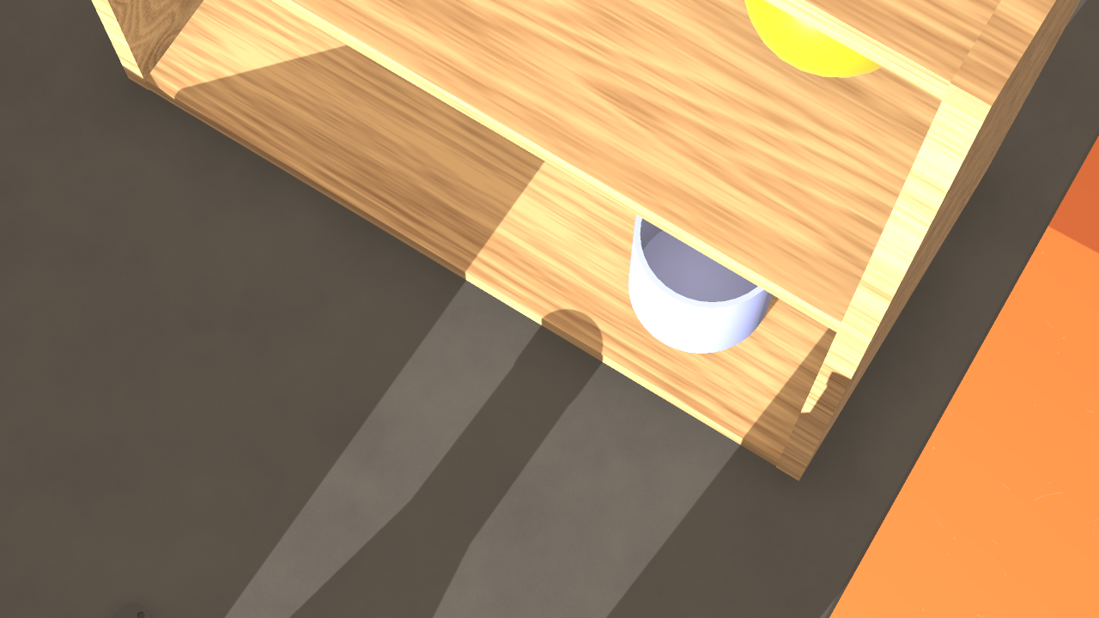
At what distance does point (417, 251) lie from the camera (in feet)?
3.745

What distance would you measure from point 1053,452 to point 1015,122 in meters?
0.939

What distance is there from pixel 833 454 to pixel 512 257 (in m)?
0.196

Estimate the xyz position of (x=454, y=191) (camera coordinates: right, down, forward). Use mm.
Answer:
(-50, -62, 1137)

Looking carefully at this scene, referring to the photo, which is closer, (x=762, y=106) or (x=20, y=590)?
(x=762, y=106)

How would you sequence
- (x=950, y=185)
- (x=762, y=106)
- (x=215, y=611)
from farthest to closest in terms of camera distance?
(x=215, y=611), (x=762, y=106), (x=950, y=185)

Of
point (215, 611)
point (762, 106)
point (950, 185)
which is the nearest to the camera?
point (950, 185)

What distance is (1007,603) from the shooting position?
78.74 inches

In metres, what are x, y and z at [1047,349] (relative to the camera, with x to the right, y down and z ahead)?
(0.481, 0.039, 2.072)

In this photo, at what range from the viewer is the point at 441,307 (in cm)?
113.2

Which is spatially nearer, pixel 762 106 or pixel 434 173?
pixel 762 106

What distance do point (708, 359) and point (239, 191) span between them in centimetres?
26.8

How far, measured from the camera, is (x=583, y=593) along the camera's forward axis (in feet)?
3.569

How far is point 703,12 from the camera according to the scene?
90.0 centimetres

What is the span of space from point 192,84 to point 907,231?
530mm

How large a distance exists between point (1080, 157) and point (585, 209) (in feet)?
0.886

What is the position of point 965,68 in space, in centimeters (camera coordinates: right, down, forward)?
(12.1, -7.0, 62.7)

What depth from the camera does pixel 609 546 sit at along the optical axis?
1095 mm

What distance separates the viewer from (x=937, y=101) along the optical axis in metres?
0.888

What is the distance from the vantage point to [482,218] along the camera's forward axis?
113.2cm

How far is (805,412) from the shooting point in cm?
99.3

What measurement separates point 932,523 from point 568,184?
0.989 meters

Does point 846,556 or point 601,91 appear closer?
point 601,91
